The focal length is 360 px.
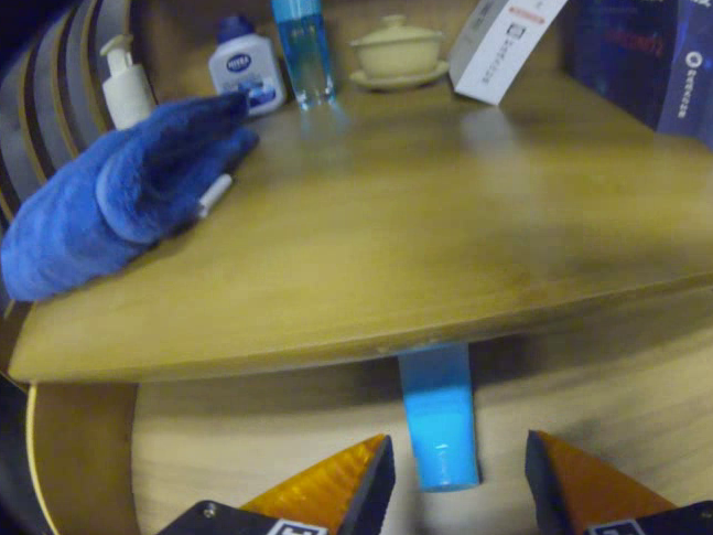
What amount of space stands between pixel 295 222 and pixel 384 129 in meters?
0.106

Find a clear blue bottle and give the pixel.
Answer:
[303,45]

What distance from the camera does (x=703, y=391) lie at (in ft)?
0.424

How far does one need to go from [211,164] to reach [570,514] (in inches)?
9.31

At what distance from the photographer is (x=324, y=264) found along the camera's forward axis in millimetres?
127

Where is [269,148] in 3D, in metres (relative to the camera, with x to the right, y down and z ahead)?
(-0.066, -0.095, 0.238)

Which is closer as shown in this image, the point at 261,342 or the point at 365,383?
the point at 261,342

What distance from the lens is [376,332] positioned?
10.0 centimetres

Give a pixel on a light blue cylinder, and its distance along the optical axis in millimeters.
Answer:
(440,417), 157 millimeters

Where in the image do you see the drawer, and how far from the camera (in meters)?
(658, 412), 0.134 meters

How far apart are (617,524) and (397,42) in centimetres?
33.9

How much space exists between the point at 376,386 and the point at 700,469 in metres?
0.209

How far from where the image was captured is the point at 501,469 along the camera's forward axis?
0.489 feet

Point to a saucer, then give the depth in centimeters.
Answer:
(398, 82), 26.5 centimeters

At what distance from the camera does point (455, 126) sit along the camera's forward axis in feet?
0.650

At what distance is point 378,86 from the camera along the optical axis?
27.4cm

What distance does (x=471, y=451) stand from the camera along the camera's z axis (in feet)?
0.473

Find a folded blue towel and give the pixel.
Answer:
(118, 191)

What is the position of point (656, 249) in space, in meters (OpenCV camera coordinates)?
(0.102, -0.011, 0.094)

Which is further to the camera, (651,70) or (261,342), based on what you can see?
(651,70)

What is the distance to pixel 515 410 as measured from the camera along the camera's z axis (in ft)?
0.558

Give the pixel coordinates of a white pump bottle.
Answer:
(126, 86)

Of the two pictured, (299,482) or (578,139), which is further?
(578,139)
